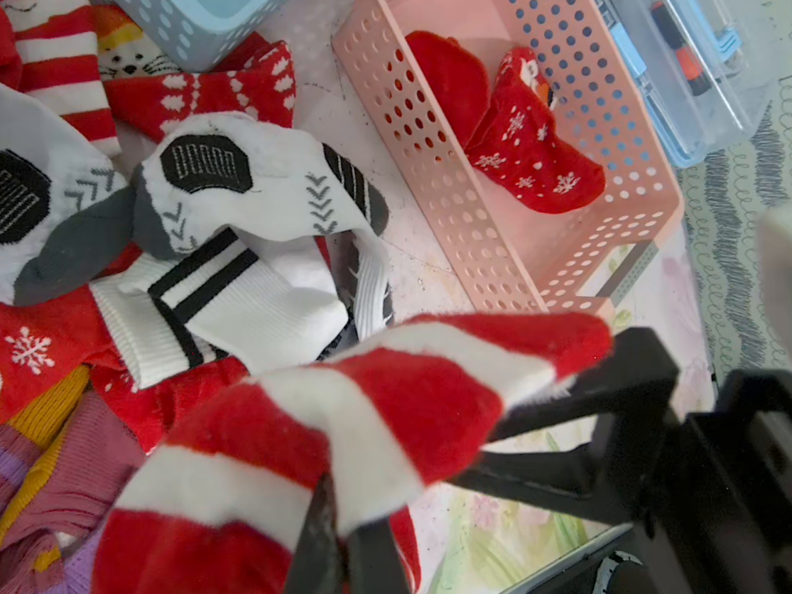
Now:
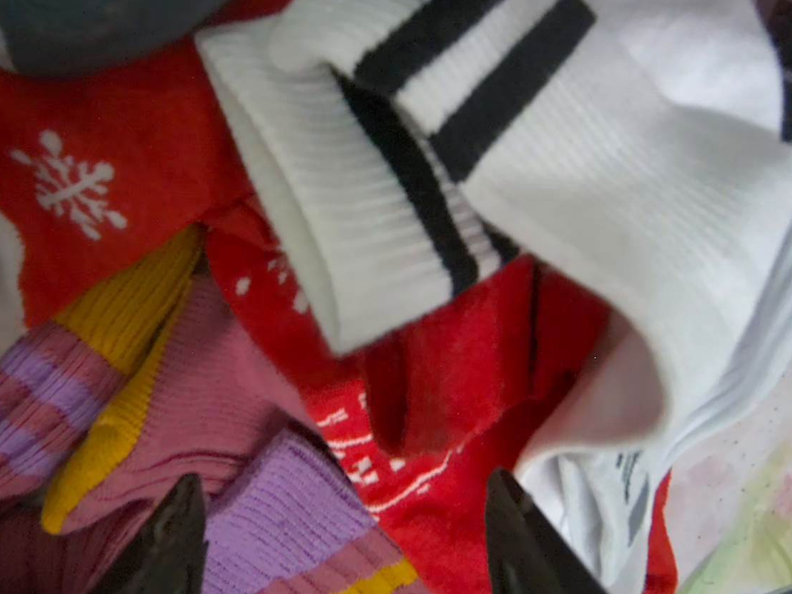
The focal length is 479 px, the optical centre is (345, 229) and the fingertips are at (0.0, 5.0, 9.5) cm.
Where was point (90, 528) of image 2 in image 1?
[16, 545]
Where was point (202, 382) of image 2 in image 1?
[86, 443]
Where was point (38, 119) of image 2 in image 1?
[20, 323]
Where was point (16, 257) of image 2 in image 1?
out of view
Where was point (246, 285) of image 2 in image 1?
[109, 386]
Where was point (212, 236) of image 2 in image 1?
[94, 368]
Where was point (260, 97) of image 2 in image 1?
[114, 303]
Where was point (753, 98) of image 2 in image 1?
[322, 282]
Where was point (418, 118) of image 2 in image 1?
[168, 304]
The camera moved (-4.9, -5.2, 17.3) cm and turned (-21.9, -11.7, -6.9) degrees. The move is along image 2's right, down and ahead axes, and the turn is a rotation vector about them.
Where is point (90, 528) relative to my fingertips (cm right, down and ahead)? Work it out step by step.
Same point in image 1: (16, 545)
Lens distortion: small
Without the rotation = (16, 545) rotated by (21.9, 11.7, 6.9) degrees = (158, 283)
Disparity in y = 283 - 528 = -245 px
Pixels from centre = 283 - 229 = 54 px
Depth = (focal length * move down - pixels from centre * move ahead) / disparity = (479 * (-5.2) - 54 * 17.3) / (-245) = (-2490.8 - 934.2) / (-245) = -3425 / (-245) = 14.0 cm
Right of the camera ~ -7.5 cm
Down from the camera ~ 8.2 cm
From the fingertips = (right, down, depth) - fingertips = (-7.5, 8.2, 14.0) - (0.0, 5.0, 9.5) = (-7.5, 3.2, 4.5) cm
If I closed now, would that point be between the fingertips? no
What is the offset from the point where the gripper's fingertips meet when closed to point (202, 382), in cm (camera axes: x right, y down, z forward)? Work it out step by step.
Same point in image 1: (86, 443)
Lens distortion: small, but non-square pixels can throw off triangulation
Estimated depth ~ 12.5 cm
Right of the camera ~ -3.7 cm
Down from the camera ~ 3.7 cm
From the fingertips = (right, down, depth) - fingertips = (-3.7, 3.7, 12.5) - (0.0, 5.0, 9.5) = (-3.7, -1.3, 3.0) cm
If I closed now, would that point be between the fingertips? no
